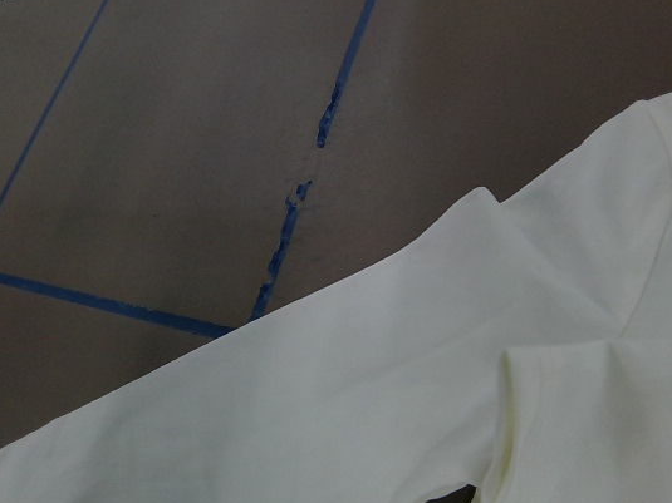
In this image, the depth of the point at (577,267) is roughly 11.2 inches.
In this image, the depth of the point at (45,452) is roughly 16.8 inches.
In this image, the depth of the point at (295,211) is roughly 15.8 inches.
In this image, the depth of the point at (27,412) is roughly 18.0 inches.
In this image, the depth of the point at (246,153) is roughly 17.8 inches.
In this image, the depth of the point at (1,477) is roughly 17.3 inches.
